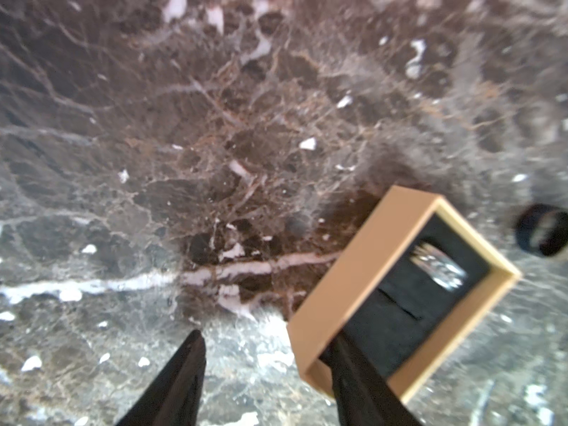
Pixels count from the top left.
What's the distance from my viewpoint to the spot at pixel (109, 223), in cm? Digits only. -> 8.8
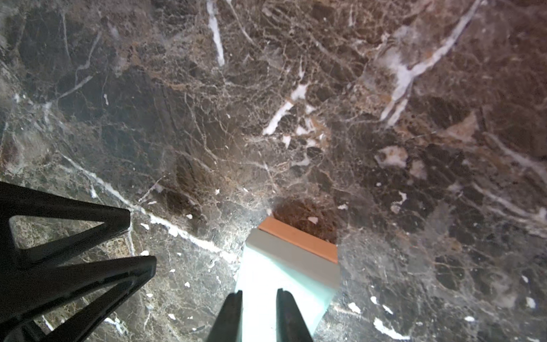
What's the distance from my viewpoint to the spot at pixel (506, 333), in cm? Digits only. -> 13.6
